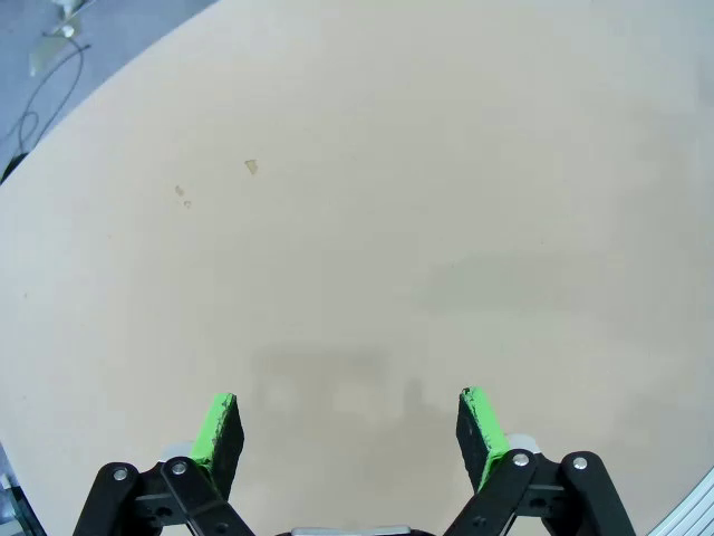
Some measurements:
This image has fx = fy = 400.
**Question:** How much farther from the camera is the spot at pixel (227, 29) than the spot at pixel (176, 507)?
**Answer:** About 22 cm.

**Question:** Can you tell how far the spot at pixel (84, 175) is from the camera?
**Answer:** About 30 cm.

**Question:** Would the spot at pixel (223, 418) be more than 20 cm from the camera in this shot?
**Answer:** No.

**Question:** Is it the spot at pixel (38, 412) or the spot at pixel (690, 466) that's farther from the camera?
**Answer:** The spot at pixel (38, 412).

**Question:** Tell me how far into the scene the spot at pixel (118, 145) sits, measured from the camera.
**Answer:** About 30 cm.

